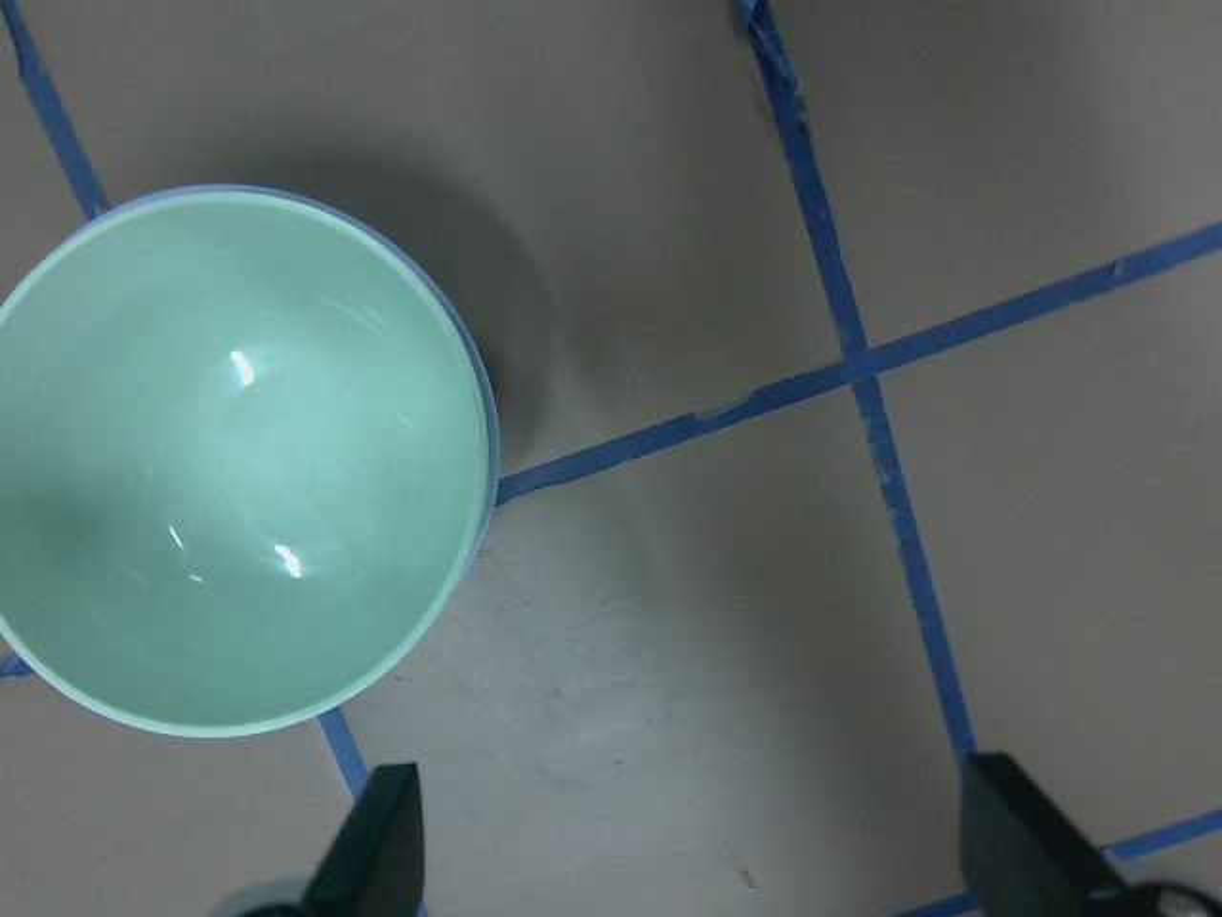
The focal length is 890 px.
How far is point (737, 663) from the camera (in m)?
0.36
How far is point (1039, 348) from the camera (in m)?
0.34
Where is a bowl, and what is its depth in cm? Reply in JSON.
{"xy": [249, 415], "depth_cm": 31.9}
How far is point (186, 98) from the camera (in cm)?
30.7
